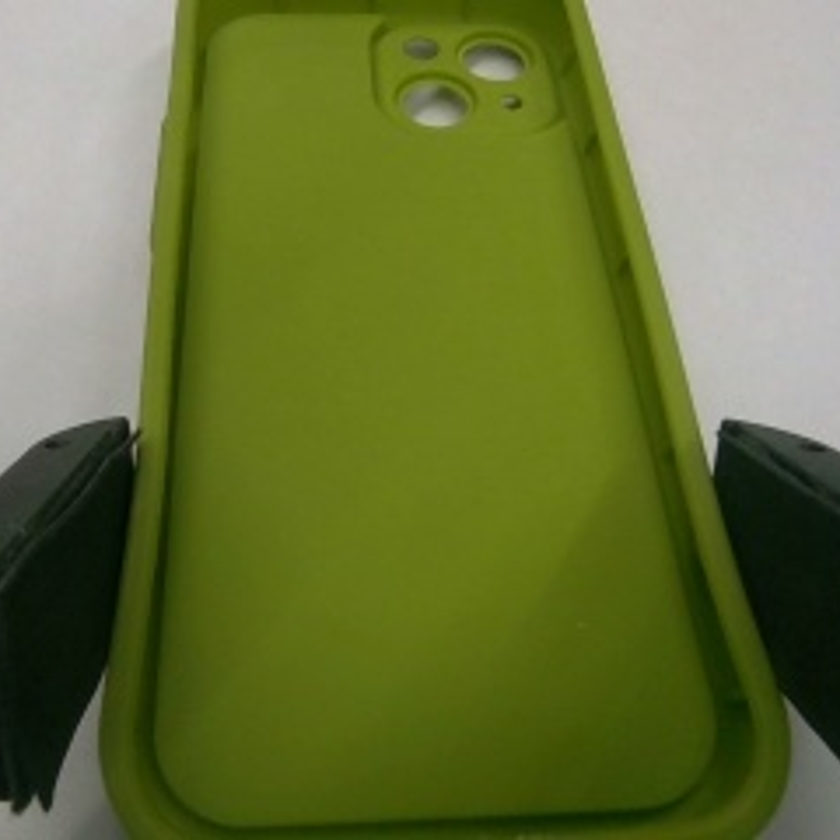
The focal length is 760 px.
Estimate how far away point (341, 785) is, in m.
0.078
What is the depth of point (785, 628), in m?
0.079
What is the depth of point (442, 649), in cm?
8.5
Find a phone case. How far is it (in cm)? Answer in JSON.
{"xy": [439, 652], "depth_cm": 8.5}
